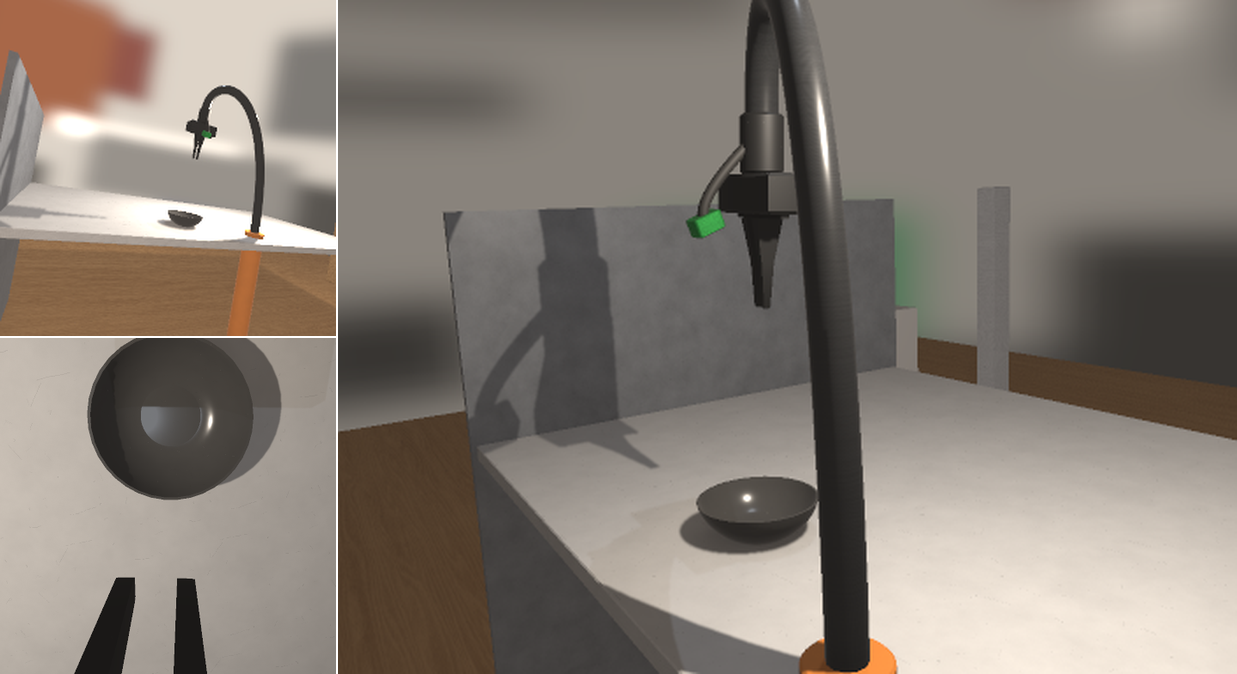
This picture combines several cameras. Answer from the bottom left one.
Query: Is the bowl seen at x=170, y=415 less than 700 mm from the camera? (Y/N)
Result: Y
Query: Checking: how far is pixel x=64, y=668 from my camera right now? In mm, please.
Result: approximately 533 mm
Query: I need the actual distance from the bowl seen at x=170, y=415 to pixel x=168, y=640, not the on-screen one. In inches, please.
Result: approximately 12.8 in
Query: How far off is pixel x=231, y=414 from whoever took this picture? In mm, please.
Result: approximately 372 mm
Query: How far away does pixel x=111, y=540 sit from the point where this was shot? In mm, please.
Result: approximately 454 mm
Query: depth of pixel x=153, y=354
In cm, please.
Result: approximately 35.0 cm
